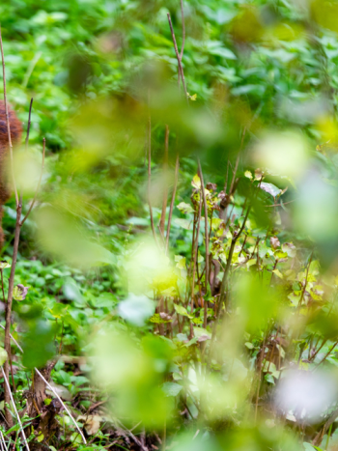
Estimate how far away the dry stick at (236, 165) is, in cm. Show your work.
Endpoints: (244, 126), (230, 195)
Real span ≈ 28.1 cm
Span in the image = √((244 - 230)² + (195 - 126)²) = 70 px
Focal length ≈ 1240 px
Depth = focal length × real span / span in the image = 1240 × 28.1 / 70 = 497.8 cm
